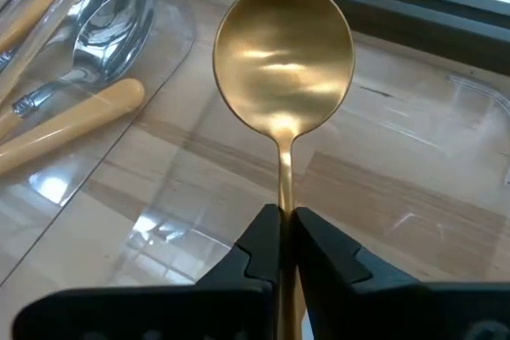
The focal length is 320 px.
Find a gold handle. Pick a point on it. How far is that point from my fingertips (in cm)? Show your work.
Where the fingertips would meet: at (295, 217), depth ≈ 10.9 cm
Gold handle: at (118, 99), depth ≈ 17.4 cm
Forward = object depth − fingertip depth = 17.4 − 10.9 = 6.5 cm
Right of the fingertips ≈ -9.2 cm
Down from the fingertips ≈ -5.4 cm
Distance = √(forward² + right² + down²) = √(6.5² + (-9.2)² + (-5.4)²) = 12.5 cm
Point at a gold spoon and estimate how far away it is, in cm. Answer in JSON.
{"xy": [283, 52], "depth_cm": 11.4}
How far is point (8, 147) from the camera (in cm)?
17.4
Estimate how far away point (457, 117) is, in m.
0.147
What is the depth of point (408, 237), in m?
0.136
